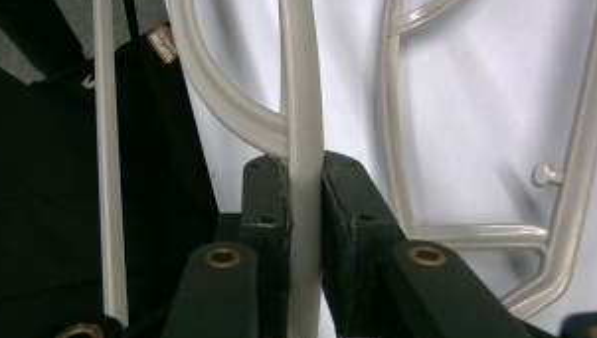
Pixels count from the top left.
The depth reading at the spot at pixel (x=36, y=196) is 23.8 centimetres.
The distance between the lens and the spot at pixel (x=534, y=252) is 17.1 centimetres.
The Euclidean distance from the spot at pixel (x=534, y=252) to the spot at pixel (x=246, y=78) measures 15.0 centimetres.
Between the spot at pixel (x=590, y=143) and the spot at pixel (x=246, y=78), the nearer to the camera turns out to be the spot at pixel (x=590, y=143).
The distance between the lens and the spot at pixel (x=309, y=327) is 9.5 centimetres.
